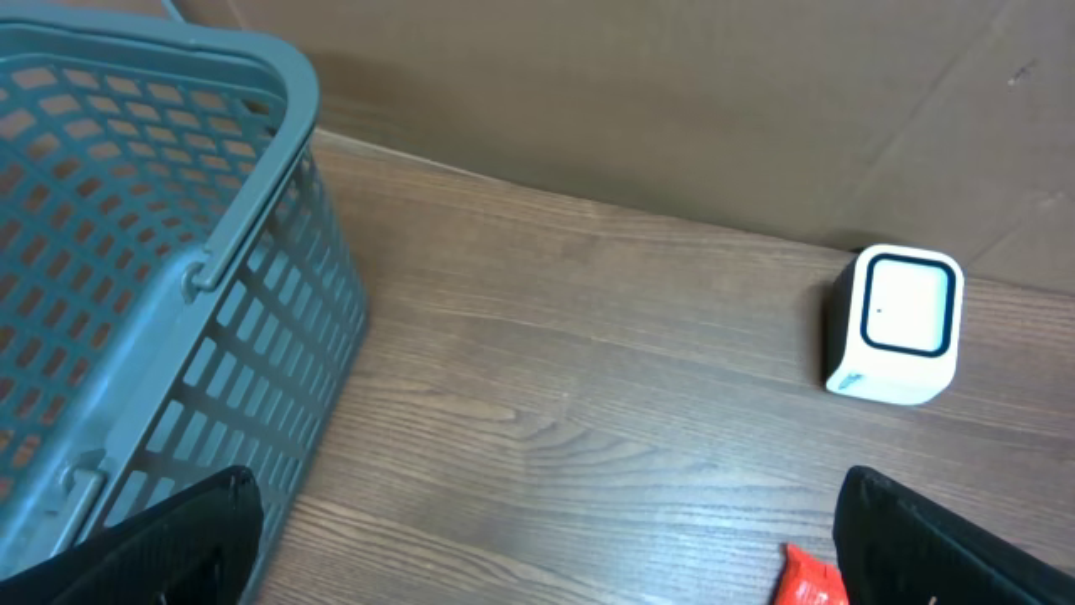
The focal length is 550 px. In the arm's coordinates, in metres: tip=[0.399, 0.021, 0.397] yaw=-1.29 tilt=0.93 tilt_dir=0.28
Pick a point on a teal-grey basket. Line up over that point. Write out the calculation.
Teal-grey basket: at (185, 294)
Going straight down, the gripper lands at: (540, 567)
Gap right in the picture ≈ -0.182 m
Gap up in the picture ≈ 0.117 m
Picture right, in the arm's axes = (cos(yaw), sin(yaw)) = (cos(-1.29), sin(-1.29)) = (0.277, -0.961)
Picture up, in the arm's axes = (-sin(yaw), cos(yaw)) = (0.961, 0.277)
Move = gap right × picture right + gap up × picture up = -0.182 × (0.277, -0.961) + 0.117 × (0.961, 0.277) = (0.062, 0.207) m
Target = tip + move = (0.399, 0.021) + (0.062, 0.207) = (0.461, 0.228) m
Distance to move = √(0.062² + 0.207²) = 0.216 m
Lined up before the move (within 0.02 m)? 0.216 ≥ 0.02, so no
